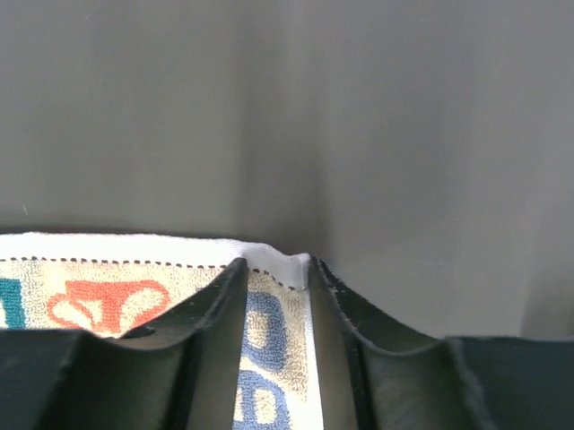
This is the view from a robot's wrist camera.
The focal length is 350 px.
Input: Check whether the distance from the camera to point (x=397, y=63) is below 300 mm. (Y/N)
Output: Y
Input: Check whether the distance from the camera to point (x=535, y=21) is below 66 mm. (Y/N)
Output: N
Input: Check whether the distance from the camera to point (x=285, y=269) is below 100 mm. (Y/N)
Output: N
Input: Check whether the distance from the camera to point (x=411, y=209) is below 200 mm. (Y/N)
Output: Y
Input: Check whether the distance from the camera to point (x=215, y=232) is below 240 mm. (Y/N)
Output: Y
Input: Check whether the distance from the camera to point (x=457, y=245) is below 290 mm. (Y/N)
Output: Y
